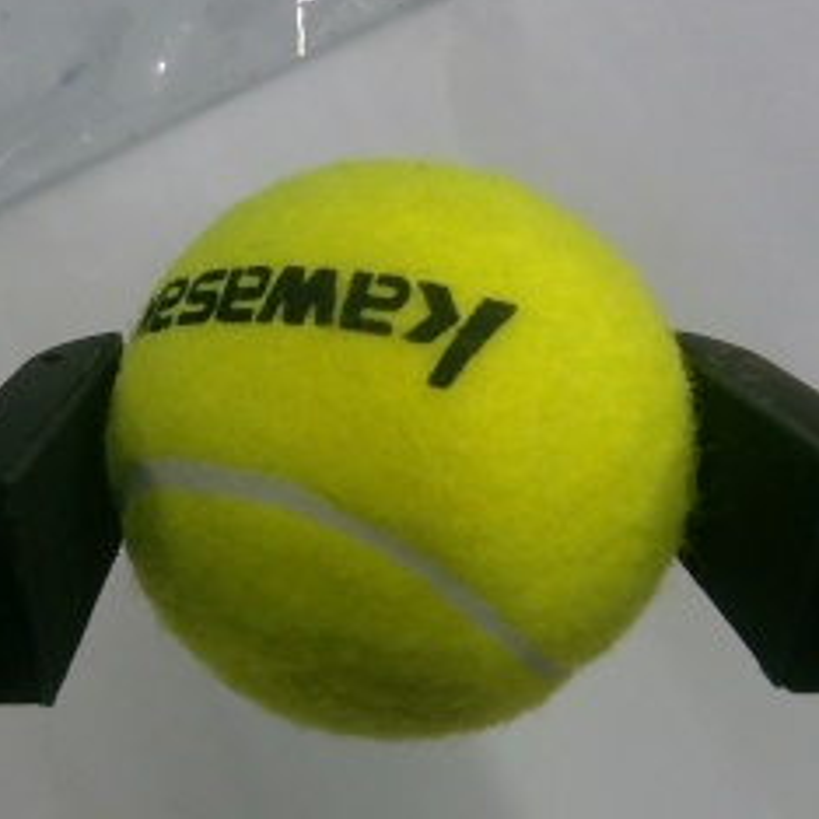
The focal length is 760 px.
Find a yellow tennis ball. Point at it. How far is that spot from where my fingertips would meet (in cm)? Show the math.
Where the fingertips would meet: pixel (391, 442), depth: about 11.2 cm
Yellow tennis ball: pixel (400, 435), depth: about 6.6 cm
Forward = object depth - fingertip depth = 6.6 - 11.2 = -4.6 cm
Right of the fingertips: about -0.3 cm
Down from the fingertips: about -0.3 cm
Straight-line distance = sqrt(forward^2 + right^2 + down^2) = sqrt((-4.6)^2 + (-0.3)^2 + (-0.3)^2) = 4.6 cm
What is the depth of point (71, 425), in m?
0.081
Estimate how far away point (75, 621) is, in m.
0.082
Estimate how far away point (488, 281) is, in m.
0.071
